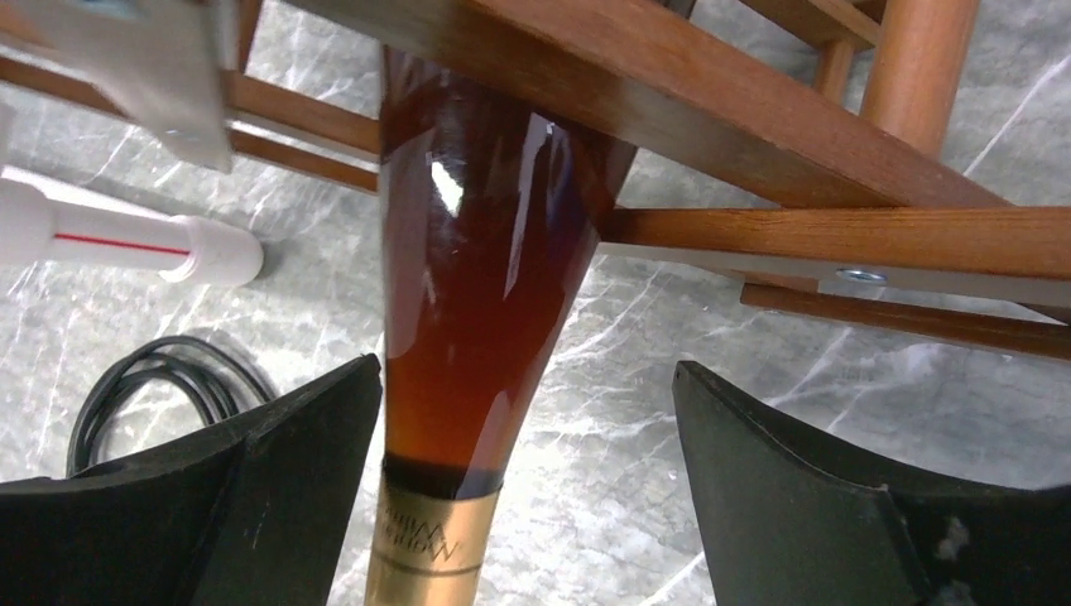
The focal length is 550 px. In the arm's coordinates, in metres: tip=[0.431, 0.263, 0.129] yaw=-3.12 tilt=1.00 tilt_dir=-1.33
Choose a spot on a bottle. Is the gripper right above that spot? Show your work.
Bottle: pixel (500, 177)
Going straight down, the gripper lands at: (524, 369)
Error right in the image: about 0.013 m (measured parallel to the ground, though from here the point appears left of the landing spot)
Error up in the image: about 0.039 m
Image right, in the arm's axes = (cos(yaw), sin(yaw)) = (cos(-3.12), sin(-3.12)) = (-1.000, -0.022)
Image up, in the arm's axes = (-sin(yaw), cos(yaw)) = (0.022, -1.000)
Move = error right * image right + error up * image up = 0.013 * (-1.000, -0.022) + 0.039 * (0.022, -1.000) = (-0.012, -0.039) m
Goal = tip + move = (0.431, 0.263) + (-0.012, -0.039) = (0.419, 0.224) m
Length of the move = sqrt((-0.012)^2 + (-0.039)^2) = 0.041 m
Lined up (within 0.02 m)? 0.041 >= 0.02, so no
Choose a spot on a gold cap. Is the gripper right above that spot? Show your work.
Gold cap: pixel (430, 543)
Going straight down, the gripper lands at: (524, 369)
Error right in the image: about -0.014 m
Error up in the image: about -0.040 m
Image right, in the arm's axes = (cos(yaw), sin(yaw)) = (cos(-3.12), sin(-3.12)) = (-1.000, -0.022)
Image up, in the arm's axes = (-sin(yaw), cos(yaw)) = (0.022, -1.000)
Move = error right * image right + error up * image up = -0.014 * (-1.000, -0.022) + (-0.040) * (0.022, -1.000) = (0.013, 0.040) m
Goal = tip + move = (0.431, 0.263) + (0.013, 0.040) = (0.444, 0.303) m
Length of the move = sqrt(0.013^2 + 0.040^2) = 0.042 m
Lined up (within 0.02 m)? 0.042 >= 0.02, so no
